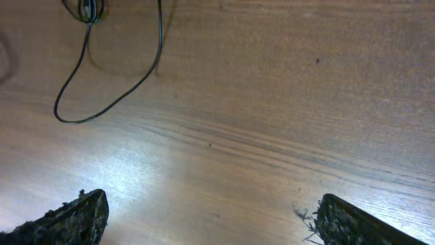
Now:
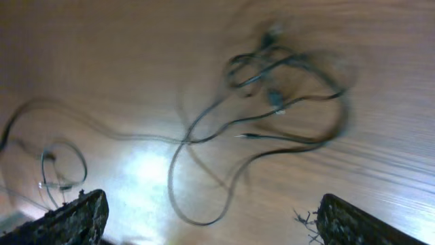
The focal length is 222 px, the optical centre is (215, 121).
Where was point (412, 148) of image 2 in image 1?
[238, 124]
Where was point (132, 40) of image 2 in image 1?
[34, 37]
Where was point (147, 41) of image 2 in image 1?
[46, 38]
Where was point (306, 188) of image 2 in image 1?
[173, 166]
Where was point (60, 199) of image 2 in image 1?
out of view
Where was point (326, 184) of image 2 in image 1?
[186, 161]
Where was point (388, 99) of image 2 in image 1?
[218, 84]
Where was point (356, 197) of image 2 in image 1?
[208, 171]
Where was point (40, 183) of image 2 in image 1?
out of view
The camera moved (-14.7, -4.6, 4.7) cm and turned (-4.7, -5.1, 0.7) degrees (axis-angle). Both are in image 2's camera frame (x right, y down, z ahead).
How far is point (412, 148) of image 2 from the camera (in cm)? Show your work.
Match in image 1: (238, 124)
Lens distortion: small
Corrected for the turn = (238, 124) rotated by (4.7, 5.1, -0.7) degrees = (258, 105)
Shift in x = 258 - 412 = -154 px
Pixels from centre = 258 - 215 = 43 px
Depth = (focal length · move right - pixels from centre · move ahead) / shift = (222 · (-14.7) - 43 · 4.7) / (-154) = (-3263.4 - 202.1) / (-154) = -3465.5 / (-154) = 22.5 cm
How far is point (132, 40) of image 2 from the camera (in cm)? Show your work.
Match in image 1: (34, 37)
Lens distortion: small
Corrected for the turn = (34, 37) rotated by (4.7, 5.1, -0.7) degrees = (58, 24)
Shift in x = 58 - 132 = -74 px
Pixels from centre = 58 - 215 = -157 px
Depth = (focal length · move right - pixels from centre · move ahead) / shift = (222 · (-14.7) - (-157) · 4.7) / (-74) = (-3263.4 - (-737.9)) / (-74) = -2525.5 / (-74) = 34.1 cm
